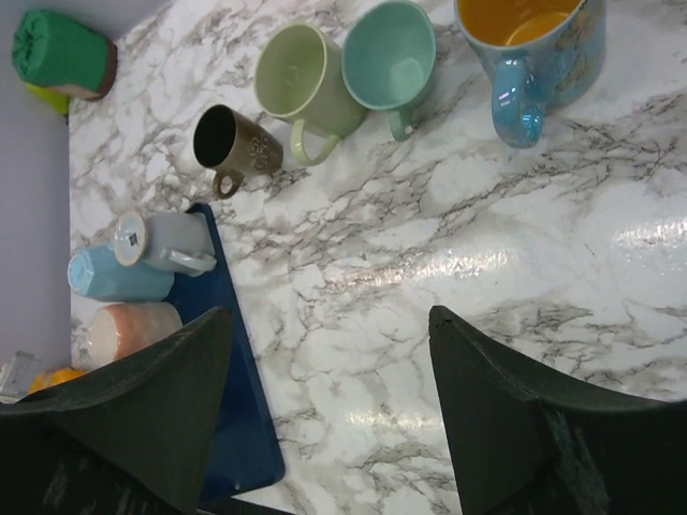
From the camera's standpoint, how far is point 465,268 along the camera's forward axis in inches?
14.84

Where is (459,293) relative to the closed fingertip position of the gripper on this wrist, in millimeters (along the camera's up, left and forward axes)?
(-11, -108, 230)

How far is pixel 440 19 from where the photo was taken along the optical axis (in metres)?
0.401

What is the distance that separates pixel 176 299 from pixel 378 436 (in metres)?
0.344

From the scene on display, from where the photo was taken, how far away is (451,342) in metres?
0.115

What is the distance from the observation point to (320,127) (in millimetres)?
409

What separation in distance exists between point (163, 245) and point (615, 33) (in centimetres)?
48.7

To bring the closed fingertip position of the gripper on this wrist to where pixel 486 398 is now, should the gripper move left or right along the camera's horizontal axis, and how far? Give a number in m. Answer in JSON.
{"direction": "right", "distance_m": 0.035}

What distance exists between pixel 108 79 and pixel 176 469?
785 mm

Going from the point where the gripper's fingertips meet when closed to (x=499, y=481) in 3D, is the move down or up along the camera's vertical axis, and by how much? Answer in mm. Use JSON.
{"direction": "down", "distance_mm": 23}

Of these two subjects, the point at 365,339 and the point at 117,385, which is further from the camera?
the point at 365,339

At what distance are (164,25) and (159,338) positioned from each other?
18.62 inches

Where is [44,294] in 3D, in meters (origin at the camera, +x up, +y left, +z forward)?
(-0.062, 0.543, 0.749)

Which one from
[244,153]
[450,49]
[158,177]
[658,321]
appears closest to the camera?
[658,321]

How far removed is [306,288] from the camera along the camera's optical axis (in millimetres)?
470

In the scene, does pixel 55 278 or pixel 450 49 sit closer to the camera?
pixel 450 49

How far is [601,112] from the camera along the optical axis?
32.5cm

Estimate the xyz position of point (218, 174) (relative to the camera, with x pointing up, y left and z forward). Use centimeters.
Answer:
(9.1, 13.6, 44.8)

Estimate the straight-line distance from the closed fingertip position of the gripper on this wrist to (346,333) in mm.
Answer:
297

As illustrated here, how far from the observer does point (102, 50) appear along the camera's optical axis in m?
0.680

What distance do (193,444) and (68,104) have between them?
908 mm

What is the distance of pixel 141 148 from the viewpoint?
657 mm

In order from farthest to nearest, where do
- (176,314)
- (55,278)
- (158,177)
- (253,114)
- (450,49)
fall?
(55,278) > (158,177) > (176,314) > (253,114) > (450,49)

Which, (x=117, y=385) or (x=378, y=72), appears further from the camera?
(x=378, y=72)

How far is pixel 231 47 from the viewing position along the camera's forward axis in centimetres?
55.6

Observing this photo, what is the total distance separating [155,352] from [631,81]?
1.229 ft

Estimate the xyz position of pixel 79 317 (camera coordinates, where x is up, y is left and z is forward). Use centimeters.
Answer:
(-10.1, 46.9, 73.5)
